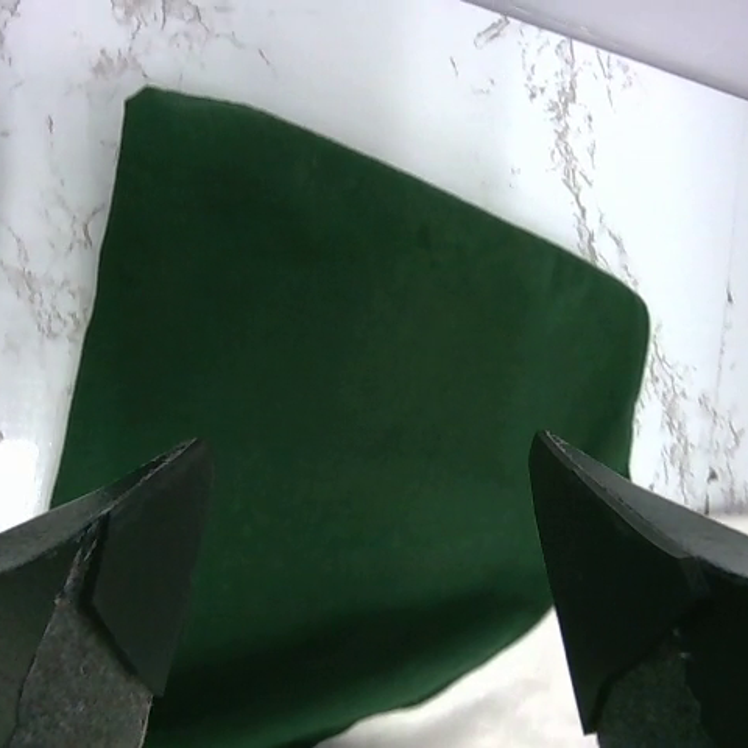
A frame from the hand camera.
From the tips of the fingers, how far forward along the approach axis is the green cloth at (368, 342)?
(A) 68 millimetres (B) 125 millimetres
(A)
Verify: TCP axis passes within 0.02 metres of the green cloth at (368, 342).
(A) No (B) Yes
(A)
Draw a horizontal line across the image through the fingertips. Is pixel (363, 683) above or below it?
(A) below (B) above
(A)
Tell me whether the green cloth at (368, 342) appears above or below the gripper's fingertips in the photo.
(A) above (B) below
(A)
